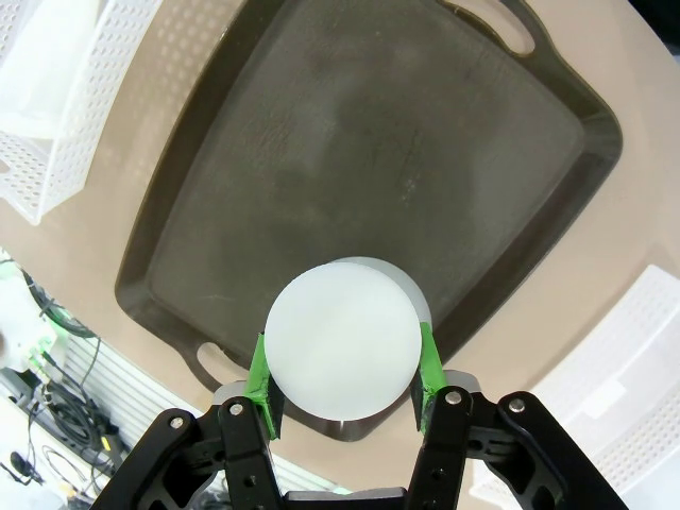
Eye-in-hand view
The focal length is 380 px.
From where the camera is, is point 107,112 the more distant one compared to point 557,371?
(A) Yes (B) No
B

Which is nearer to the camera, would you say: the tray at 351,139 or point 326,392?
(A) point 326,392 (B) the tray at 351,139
A

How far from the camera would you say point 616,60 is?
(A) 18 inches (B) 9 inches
B

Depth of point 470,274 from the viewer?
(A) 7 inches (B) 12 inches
B

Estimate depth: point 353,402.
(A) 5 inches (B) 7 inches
A

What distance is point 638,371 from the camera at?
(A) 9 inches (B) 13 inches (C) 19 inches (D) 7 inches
B

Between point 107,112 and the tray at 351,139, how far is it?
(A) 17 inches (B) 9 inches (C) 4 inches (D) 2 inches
B

